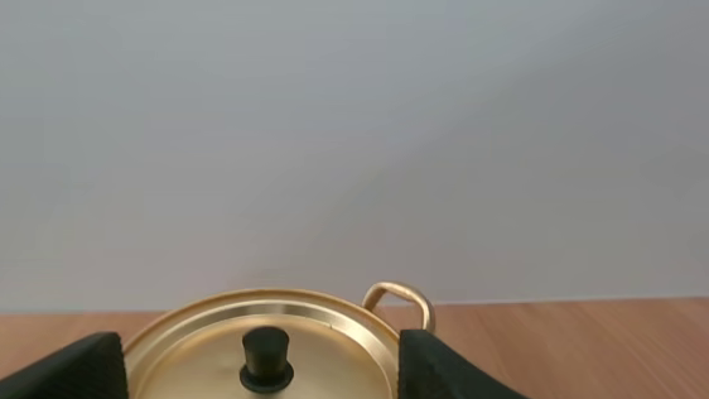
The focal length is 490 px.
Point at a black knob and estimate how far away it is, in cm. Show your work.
Pixel: (265, 359)
Endpoints: (266, 326), (266, 394)
Size in the image = 394 - 326 = 68 px
True size ≈ 3.2 cm
Depth = focal length · true size / size in the image = 490 · 3.2 / 68 = 23.1 cm
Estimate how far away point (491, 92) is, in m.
0.379
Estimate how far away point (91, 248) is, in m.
0.429
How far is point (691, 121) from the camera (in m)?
0.392
